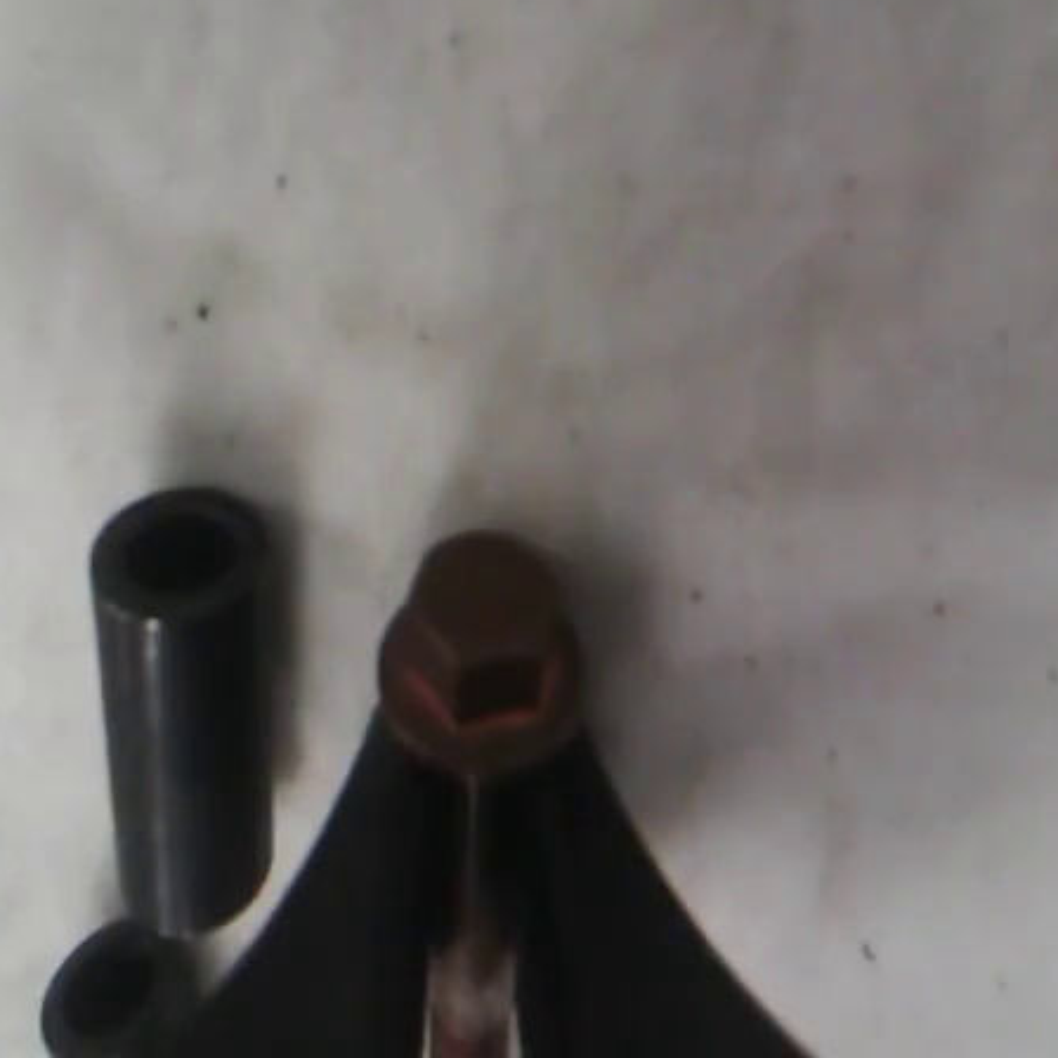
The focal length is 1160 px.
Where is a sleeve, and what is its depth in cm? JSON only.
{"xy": [187, 704], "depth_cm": 9.3}
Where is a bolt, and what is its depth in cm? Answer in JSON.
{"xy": [482, 674], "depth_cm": 8.5}
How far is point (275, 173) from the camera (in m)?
0.089
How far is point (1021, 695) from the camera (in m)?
0.099
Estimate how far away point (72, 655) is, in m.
0.116
